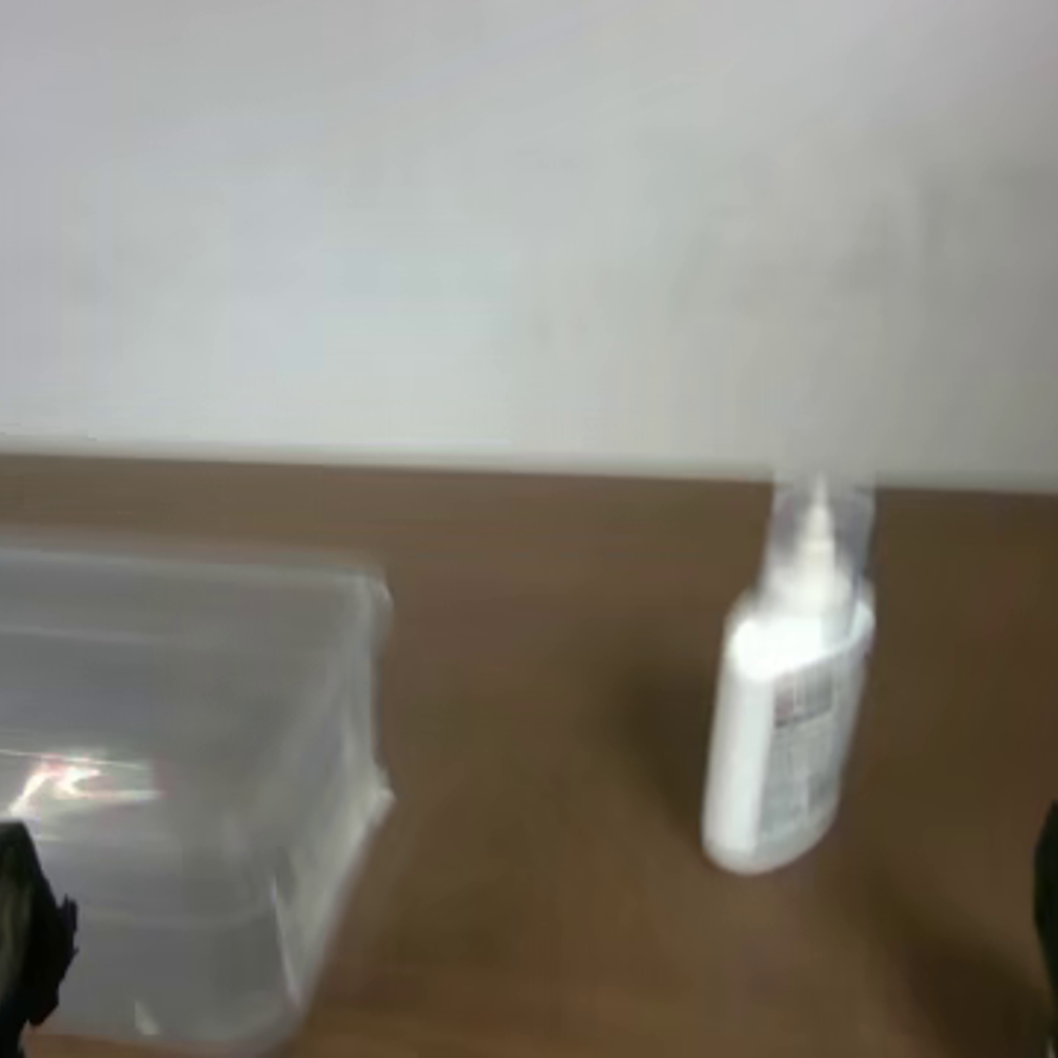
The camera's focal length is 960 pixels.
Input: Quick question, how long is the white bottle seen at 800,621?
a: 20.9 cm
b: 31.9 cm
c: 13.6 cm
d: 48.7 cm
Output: c
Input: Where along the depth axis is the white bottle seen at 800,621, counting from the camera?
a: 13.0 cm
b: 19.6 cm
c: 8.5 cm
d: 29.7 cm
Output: d
